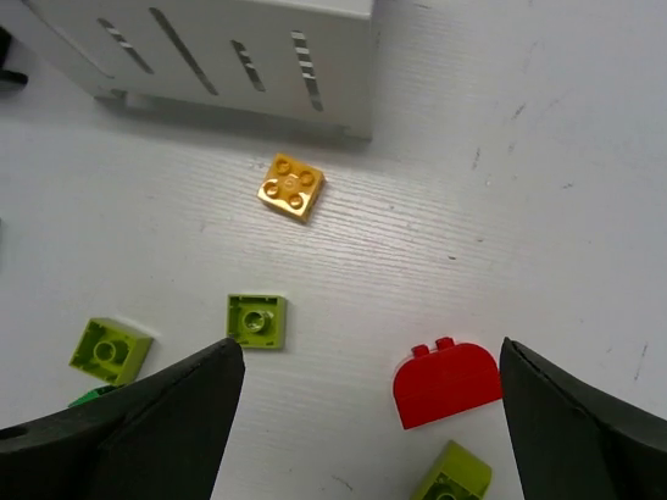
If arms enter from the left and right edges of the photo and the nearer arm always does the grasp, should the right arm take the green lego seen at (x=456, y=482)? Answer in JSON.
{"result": "yes"}
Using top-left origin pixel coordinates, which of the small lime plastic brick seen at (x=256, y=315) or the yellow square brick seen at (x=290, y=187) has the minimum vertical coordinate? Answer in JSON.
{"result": "the yellow square brick"}
